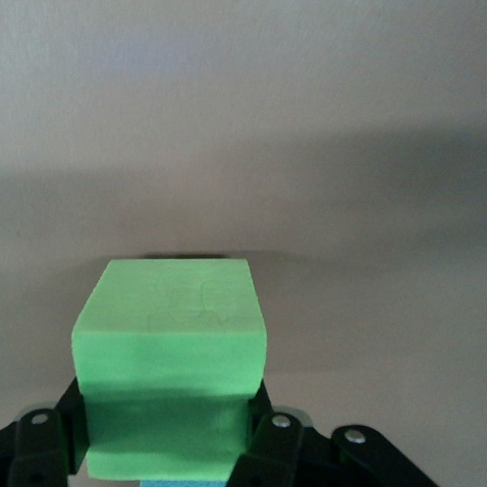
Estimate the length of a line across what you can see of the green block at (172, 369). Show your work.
Physical size ≈ 5.8 cm
Edge pixels: (75, 369), (263, 369)
Size in the image = 263 − 75 = 188 px
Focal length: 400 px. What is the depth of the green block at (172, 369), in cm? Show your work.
Depth = focal length × physical size ÷ size in the image = 400 × 5.8 ÷ 188 = 12.3 cm
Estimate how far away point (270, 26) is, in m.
0.154
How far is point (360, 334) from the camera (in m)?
0.206
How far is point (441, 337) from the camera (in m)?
0.207
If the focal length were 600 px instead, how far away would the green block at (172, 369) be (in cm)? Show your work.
Depth = focal length × physical size ÷ size in the image = 600 × 5.8 ÷ 188 = 18.5 cm
